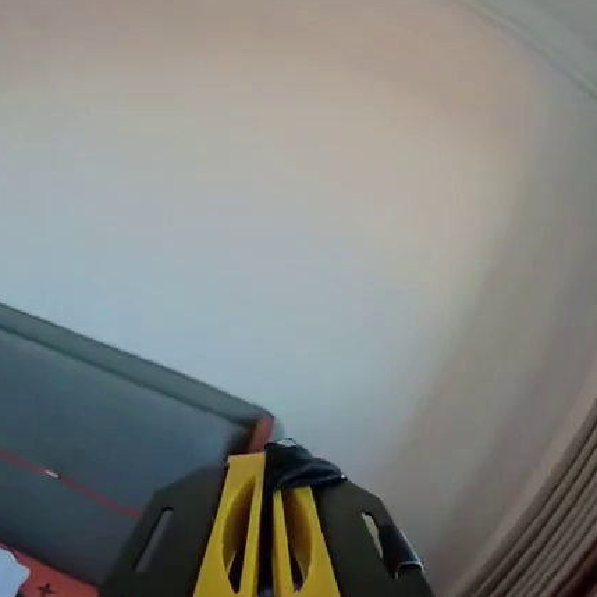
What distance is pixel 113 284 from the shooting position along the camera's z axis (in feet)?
3.55

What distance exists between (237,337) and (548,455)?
1148 mm

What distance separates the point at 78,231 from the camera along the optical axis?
3.584 feet

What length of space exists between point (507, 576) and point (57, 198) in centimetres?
186.0

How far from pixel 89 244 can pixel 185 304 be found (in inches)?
13.74

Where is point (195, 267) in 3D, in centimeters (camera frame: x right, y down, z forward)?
(-28.4, -9.5, 110.9)

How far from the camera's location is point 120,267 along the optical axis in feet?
3.58

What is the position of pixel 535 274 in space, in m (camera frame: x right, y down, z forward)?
(0.753, -0.129, 1.188)

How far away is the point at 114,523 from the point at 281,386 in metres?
0.66

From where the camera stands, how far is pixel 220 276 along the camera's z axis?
111.2 centimetres

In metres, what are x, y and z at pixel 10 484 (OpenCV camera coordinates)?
(-0.894, 0.498, 0.898)

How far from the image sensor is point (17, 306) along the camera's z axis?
1047mm

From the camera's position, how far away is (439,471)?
3.758ft

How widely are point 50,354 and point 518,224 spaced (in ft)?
4.76

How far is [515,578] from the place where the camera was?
93.7 cm

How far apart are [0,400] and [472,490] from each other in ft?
5.09

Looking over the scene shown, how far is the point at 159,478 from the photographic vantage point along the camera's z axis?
95.8cm

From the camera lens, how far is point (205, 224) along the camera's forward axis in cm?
112.3
